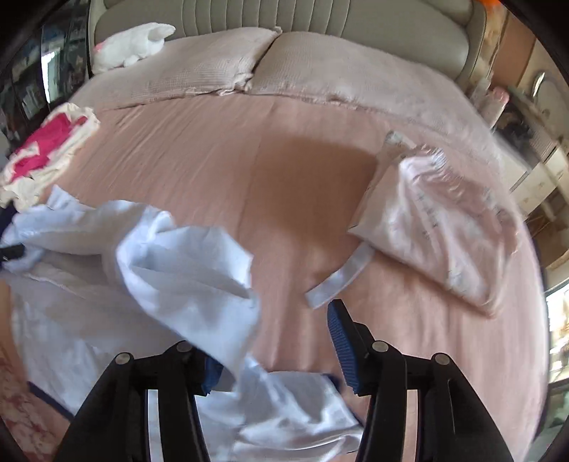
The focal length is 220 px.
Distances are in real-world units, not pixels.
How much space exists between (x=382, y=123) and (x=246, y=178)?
29.1 cm

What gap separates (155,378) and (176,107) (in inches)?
19.08

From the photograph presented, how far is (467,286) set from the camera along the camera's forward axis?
0.588 feet

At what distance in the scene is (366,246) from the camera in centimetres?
22.9

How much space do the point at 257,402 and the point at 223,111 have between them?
0.437m

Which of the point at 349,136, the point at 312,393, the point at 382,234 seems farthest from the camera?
the point at 349,136

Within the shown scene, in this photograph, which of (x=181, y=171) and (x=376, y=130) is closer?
(x=181, y=171)

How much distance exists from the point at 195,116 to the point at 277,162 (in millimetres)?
210

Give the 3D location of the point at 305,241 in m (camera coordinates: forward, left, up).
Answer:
(0.236, -0.022, 0.005)

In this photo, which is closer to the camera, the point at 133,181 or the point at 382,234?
the point at 382,234

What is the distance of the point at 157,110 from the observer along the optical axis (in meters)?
0.354

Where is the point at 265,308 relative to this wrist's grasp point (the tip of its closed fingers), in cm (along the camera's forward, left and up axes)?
(7.5, 2.0, -2.4)

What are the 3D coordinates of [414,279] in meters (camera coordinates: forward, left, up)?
(0.217, -0.149, -0.039)

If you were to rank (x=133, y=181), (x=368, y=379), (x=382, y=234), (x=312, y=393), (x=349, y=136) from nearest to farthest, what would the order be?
(x=368, y=379) → (x=312, y=393) → (x=382, y=234) → (x=133, y=181) → (x=349, y=136)

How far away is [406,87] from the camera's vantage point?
34.4cm

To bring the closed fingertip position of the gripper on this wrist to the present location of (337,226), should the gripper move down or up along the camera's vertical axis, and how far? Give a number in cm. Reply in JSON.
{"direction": "up", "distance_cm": 5.9}

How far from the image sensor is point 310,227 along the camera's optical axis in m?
0.244

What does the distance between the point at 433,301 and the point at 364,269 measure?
98mm

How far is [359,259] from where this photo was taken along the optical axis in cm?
22.4

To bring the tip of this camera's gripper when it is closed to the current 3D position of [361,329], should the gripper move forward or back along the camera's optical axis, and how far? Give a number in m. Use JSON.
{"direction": "back", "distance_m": 0.044}

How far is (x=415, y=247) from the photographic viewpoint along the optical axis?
19.6 cm

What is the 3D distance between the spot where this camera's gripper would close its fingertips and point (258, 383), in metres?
0.093

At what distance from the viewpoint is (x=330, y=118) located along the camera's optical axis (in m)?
0.344

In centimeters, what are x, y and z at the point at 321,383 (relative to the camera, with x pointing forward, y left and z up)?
(16.9, -3.3, -12.6)

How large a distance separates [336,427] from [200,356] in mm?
175

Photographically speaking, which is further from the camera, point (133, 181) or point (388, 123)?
point (388, 123)

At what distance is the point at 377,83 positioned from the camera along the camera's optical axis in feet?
1.115
